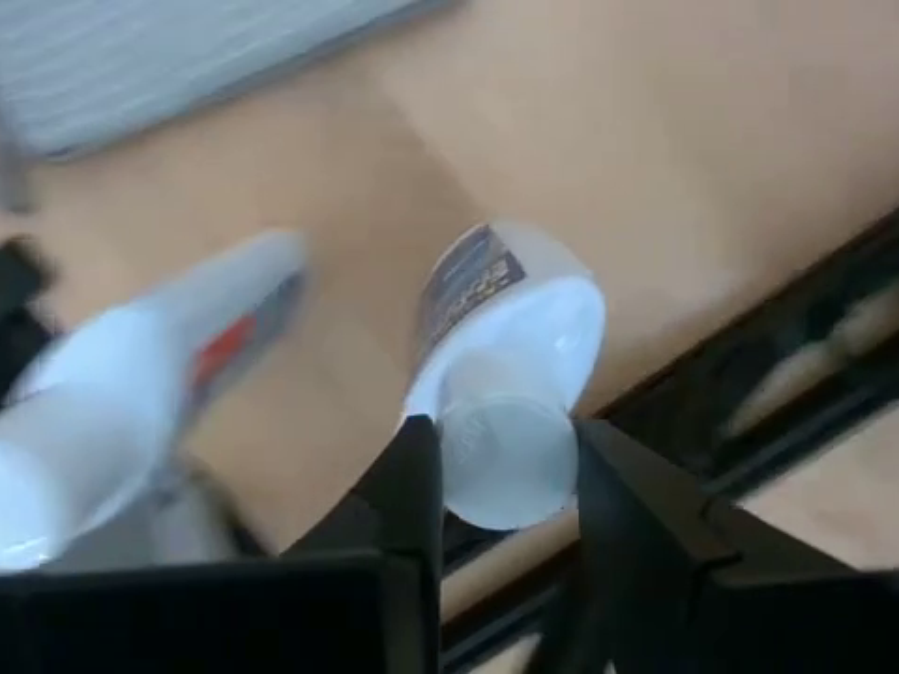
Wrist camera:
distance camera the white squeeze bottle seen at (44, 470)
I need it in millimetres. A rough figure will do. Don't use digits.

one hundred eleven millimetres

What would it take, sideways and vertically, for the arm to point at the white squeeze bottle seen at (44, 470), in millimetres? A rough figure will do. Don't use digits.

left eighty-eight millimetres / down six millimetres

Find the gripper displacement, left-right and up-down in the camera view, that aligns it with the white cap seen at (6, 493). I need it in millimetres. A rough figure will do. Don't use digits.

left ninety-one millimetres / down seven millimetres

